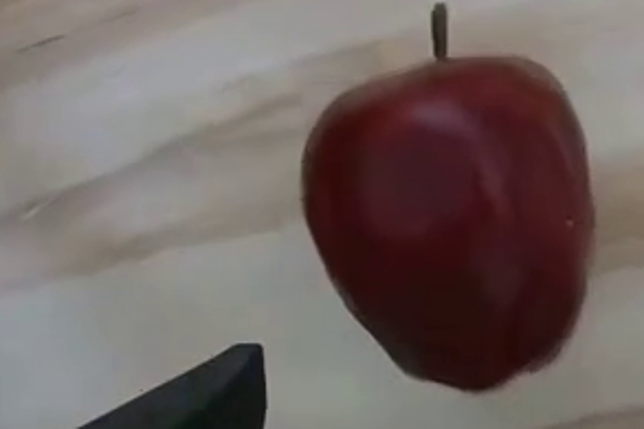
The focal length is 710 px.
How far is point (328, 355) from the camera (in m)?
0.213
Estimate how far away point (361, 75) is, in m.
0.195
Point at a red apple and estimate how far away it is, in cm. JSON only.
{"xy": [447, 223], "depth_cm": 13.9}
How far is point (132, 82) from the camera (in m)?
0.200
